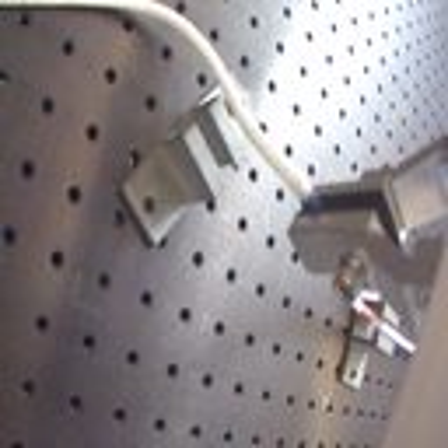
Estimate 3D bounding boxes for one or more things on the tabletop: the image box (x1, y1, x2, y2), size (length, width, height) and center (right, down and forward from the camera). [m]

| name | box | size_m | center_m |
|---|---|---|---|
| metal bracket | [122, 88, 245, 245] | [0.070, 0.029, 0.028] | [-0.015, -0.024, 0.182] |

